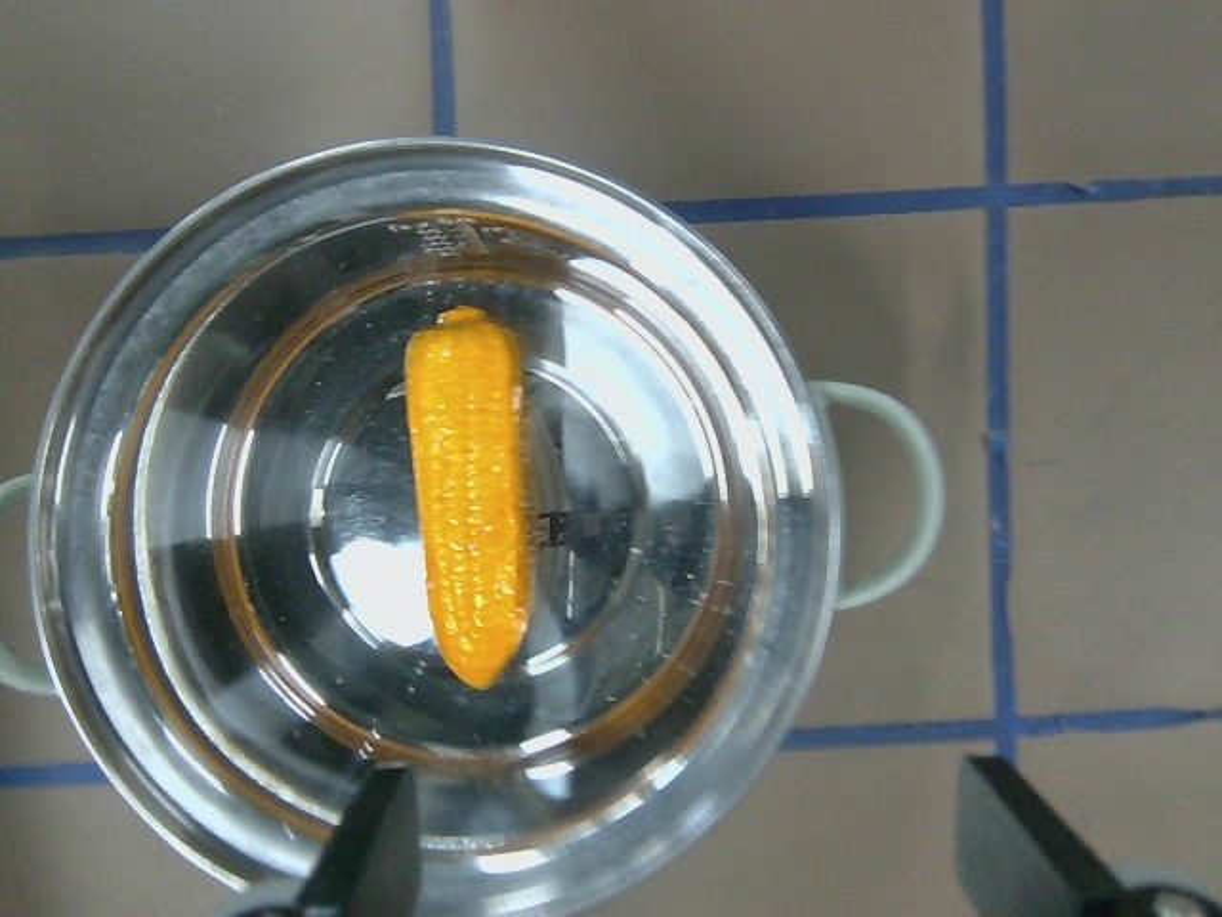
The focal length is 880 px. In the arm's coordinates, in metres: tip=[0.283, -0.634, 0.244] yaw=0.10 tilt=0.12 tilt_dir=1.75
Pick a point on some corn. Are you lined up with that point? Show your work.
Corn: at (464, 362)
Going straight down, the gripper lands at: (652, 616)
Offset right in the image ≈ -0.063 m
Offset up in the image ≈ 0.096 m
Image right, in the arm's axes = (cos(yaw), sin(yaw)) = (cos(0.10), sin(0.10)) = (0.995, 0.100)
Image up, in the arm's axes = (-sin(yaw), cos(yaw)) = (-0.100, 0.995)
Move = offset right × image right + offset up × image up = -0.063 × (0.995, 0.100) + 0.096 × (-0.100, 0.995) = (-0.072, 0.089) m
New position = tip + move = (0.283, -0.634) + (-0.072, 0.089) = (0.211, -0.545) m
Distance to move = √((-0.072)² + 0.089²) = 0.114 m
Lined up (within 0.02 m)? 0.114 ≥ 0.02, so no
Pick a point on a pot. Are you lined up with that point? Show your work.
Pot: at (226, 554)
Going straight down, the gripper lands at: (652, 616)
Offset right in the image ≈ -0.156 m
Offset up in the image ≈ 0.030 m
Image right, in the arm's axes = (cos(yaw), sin(yaw)) = (cos(0.10), sin(0.10)) = (0.995, 0.100)
Image up, in the arm's axes = (-sin(yaw), cos(yaw)) = (-0.100, 0.995)
Move = offset right × image right + offset up × image up = -0.156 × (0.995, 0.100) + 0.030 × (-0.100, 0.995) = (-0.158, 0.014) m
New position = tip + move = (0.283, -0.634) + (-0.158, 0.014) = (0.125, -0.620) m
Distance to move = √((-0.158)² + 0.014²) = 0.159 m
Lined up (within 0.02 m)? 0.159 ≥ 0.02, so no
